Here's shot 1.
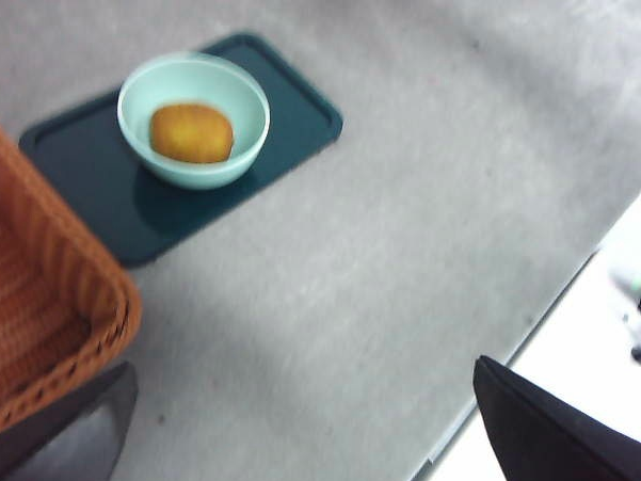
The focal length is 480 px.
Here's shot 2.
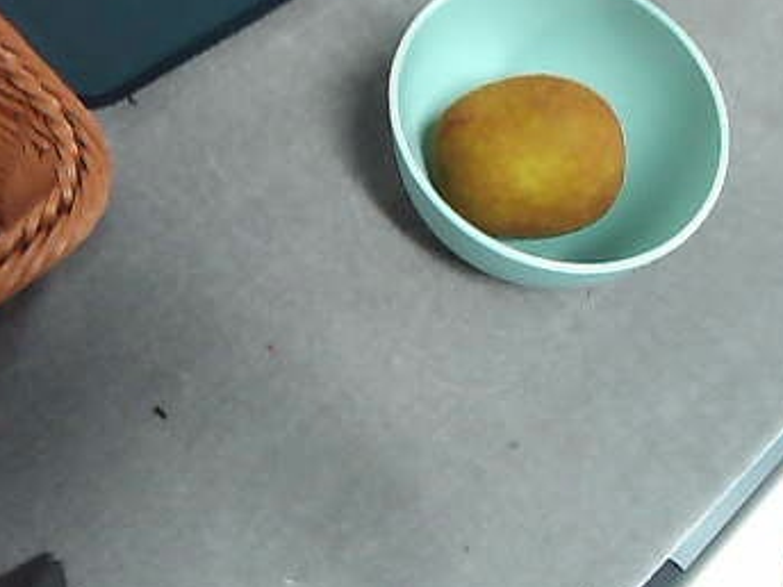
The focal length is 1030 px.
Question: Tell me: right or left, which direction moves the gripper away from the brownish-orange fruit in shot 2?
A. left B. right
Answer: A

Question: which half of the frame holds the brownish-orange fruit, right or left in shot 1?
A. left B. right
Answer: A

